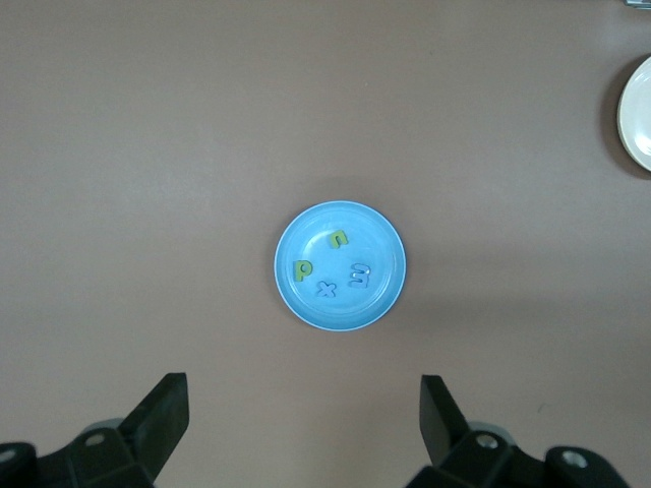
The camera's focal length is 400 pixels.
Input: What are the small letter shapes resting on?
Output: The small letter shapes are on the blue plate.
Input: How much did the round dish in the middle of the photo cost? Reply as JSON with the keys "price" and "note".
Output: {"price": null, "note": "The photo doesn't show what the dish cost, so I can't tell."}
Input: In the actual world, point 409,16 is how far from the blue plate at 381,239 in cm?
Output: 34.3 centimetres.
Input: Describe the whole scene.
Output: A blue plate holding a few small letter shapes, some green and some blue, sits on a plain greyish-beige surface. Part of a white round dish shows at the right edge, with a bit of something else in the top right corner. Two black gripper fingers reach in from the bottom.
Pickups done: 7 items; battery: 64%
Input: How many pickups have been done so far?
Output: So far, 7 items have been picked up.
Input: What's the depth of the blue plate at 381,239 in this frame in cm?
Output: 61.3 centimetres.
